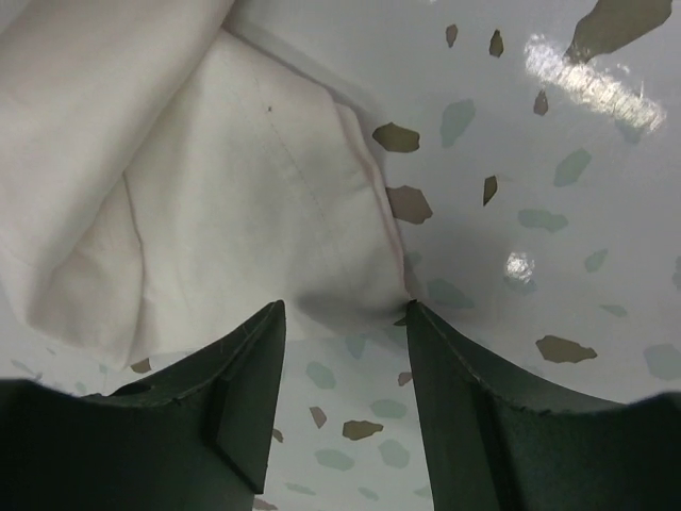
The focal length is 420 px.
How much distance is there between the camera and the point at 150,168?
14.8cm

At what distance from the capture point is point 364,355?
6.53 inches

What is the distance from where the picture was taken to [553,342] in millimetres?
144

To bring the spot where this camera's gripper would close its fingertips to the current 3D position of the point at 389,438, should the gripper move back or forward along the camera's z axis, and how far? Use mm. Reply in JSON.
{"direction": "forward", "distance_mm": 36}

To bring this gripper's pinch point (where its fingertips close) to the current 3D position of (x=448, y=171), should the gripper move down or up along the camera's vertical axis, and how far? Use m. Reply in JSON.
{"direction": "up", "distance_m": 0.045}

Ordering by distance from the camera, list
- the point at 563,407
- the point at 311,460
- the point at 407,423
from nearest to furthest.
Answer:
the point at 563,407, the point at 407,423, the point at 311,460

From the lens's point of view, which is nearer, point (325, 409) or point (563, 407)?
point (563, 407)

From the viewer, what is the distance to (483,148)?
0.12 m

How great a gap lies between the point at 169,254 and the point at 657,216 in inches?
6.51

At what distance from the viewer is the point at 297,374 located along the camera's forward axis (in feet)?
0.59

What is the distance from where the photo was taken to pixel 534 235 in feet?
0.42

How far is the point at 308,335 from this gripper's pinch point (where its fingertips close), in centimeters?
2.6

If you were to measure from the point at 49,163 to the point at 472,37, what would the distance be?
12.1cm

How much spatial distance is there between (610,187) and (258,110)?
0.347 feet

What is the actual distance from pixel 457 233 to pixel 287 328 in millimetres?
77

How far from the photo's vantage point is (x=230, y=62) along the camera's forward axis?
4.83 inches

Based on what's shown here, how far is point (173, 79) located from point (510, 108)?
9.4cm

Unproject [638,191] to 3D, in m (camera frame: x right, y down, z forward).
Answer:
(0.081, -0.020, 0.116)

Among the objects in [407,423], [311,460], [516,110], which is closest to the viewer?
[516,110]

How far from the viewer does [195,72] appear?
12.5cm

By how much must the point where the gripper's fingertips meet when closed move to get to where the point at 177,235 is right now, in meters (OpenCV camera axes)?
(-0.064, -0.028, 0.010)

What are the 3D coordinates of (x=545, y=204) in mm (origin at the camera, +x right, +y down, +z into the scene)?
(58, -17, 123)

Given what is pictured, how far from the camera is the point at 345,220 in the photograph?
0.459 feet

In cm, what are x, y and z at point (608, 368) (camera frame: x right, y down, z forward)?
(9.0, 3.7, 14.4)

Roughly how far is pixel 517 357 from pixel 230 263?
0.11 meters

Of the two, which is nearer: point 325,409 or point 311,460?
point 325,409

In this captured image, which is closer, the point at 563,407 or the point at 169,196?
the point at 563,407
